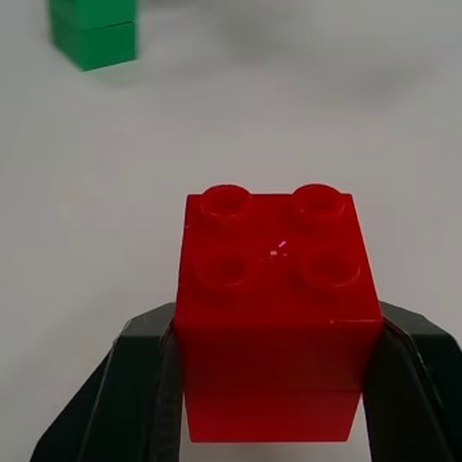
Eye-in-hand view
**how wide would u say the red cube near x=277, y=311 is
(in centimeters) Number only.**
3.1

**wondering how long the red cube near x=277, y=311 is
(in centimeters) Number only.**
4.7

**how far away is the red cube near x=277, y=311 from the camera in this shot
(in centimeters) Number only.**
8.1

